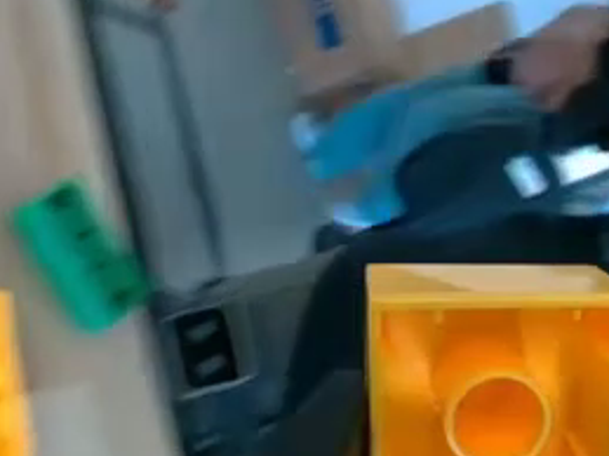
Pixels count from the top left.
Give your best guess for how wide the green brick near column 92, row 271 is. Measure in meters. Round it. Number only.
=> 0.03
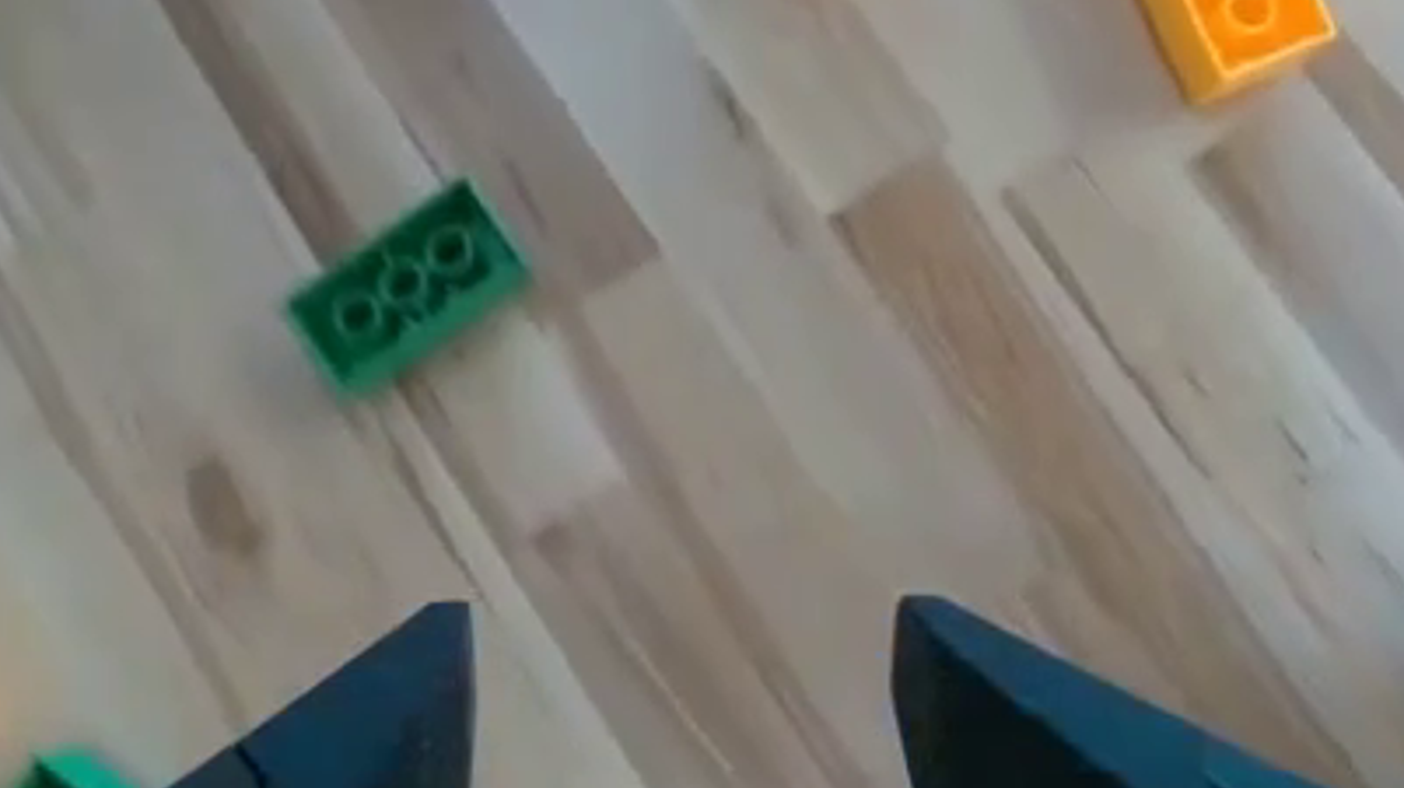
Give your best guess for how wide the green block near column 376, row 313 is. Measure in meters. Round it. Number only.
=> 0.03
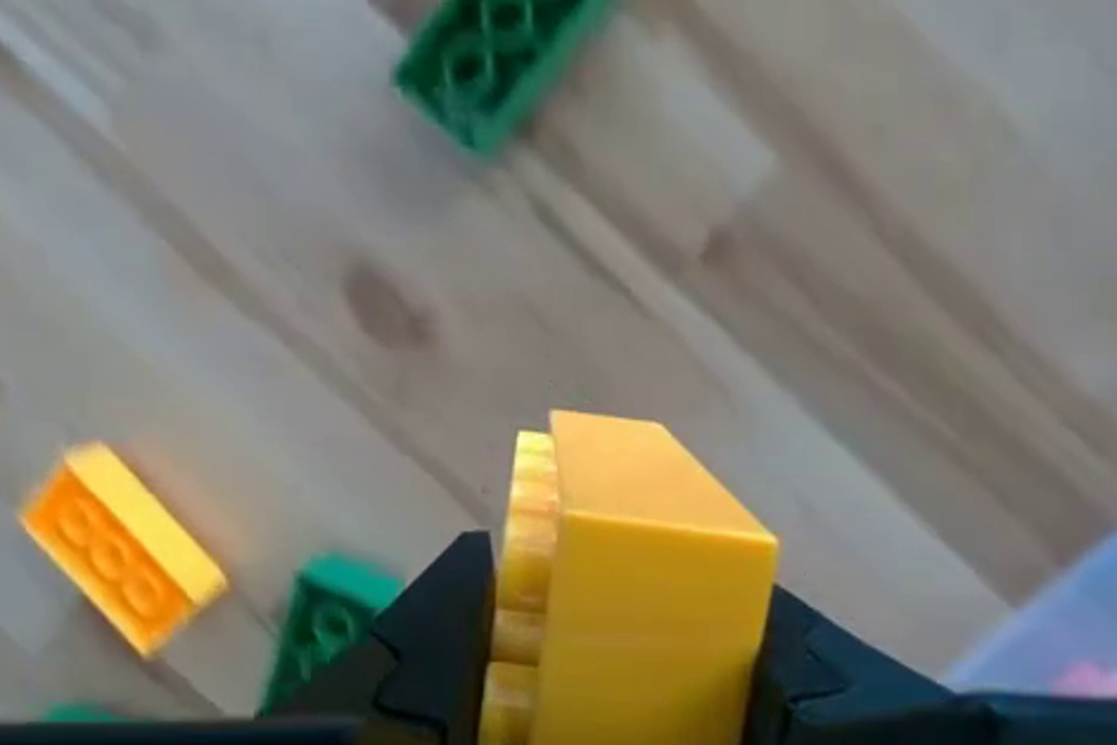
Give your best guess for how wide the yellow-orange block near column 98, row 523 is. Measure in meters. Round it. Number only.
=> 0.04
